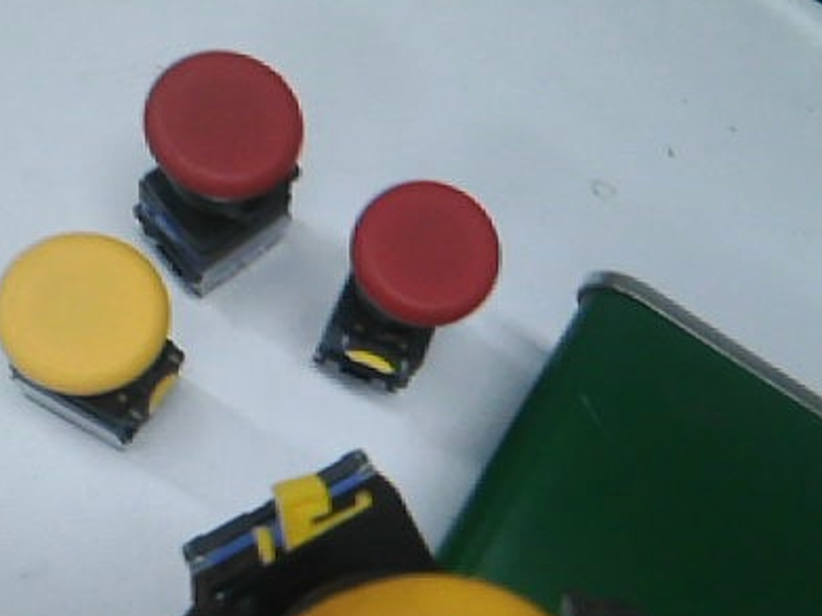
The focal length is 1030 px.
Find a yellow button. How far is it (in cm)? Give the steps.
Location: (80, 301)
Opposite edges: (81, 234), (81, 394)
Size in the image = 394 - 234 = 160 px
Physical size ≈ 3.7 cm
Depth = focal length * physical size / size in the image = 1030 * 3.7 / 160 = 23.8 cm
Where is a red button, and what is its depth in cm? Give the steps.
Location: (221, 112)
Opposite edges: (146, 126), (301, 126)
Size in the image = 301 - 146 = 155 px
Physical size ≈ 3.7 cm
Depth = focal length * physical size / size in the image = 1030 * 3.7 / 155 = 24.6 cm
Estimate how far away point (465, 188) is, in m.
0.35
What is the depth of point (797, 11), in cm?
38.7
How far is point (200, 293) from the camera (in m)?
0.32
